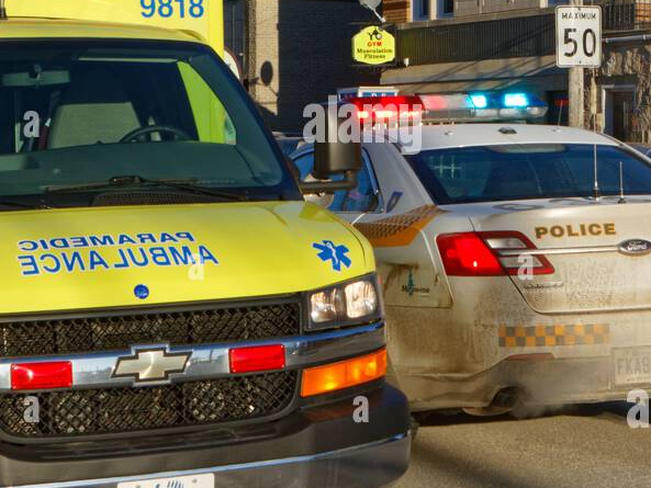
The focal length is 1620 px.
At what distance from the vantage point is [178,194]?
6148 mm

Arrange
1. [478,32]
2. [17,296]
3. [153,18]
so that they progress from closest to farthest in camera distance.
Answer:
[17,296] → [153,18] → [478,32]

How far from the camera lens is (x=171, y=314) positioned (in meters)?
5.37

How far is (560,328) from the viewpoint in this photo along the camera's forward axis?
7867 mm

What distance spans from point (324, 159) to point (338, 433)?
1.66 meters

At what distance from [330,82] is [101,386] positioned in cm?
3965

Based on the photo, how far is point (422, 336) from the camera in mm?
8158

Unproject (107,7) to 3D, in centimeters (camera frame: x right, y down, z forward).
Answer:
(-103, -112, 762)

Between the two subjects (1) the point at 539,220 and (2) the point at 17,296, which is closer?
(2) the point at 17,296

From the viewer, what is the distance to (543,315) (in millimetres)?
7866

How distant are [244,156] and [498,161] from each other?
2.76 meters

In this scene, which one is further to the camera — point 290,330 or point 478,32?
point 478,32

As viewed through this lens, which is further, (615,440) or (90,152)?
(615,440)

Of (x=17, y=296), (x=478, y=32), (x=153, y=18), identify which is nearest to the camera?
(x=17, y=296)

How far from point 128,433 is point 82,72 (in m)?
1.97

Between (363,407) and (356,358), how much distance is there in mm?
177

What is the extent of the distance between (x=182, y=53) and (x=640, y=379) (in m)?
2.79

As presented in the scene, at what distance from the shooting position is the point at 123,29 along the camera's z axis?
7.00 metres

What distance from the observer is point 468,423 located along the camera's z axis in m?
9.60

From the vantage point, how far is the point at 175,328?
5.39 meters

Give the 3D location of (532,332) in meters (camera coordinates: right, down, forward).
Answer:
(1.00, 0.43, 7.85)

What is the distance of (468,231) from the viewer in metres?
8.02

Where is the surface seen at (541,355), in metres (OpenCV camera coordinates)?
(1.05, 0.54, 7.86)
